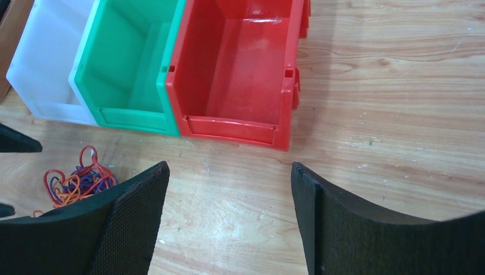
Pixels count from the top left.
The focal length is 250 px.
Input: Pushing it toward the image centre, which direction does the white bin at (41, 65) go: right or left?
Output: right
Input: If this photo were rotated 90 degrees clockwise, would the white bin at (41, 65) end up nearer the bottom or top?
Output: top
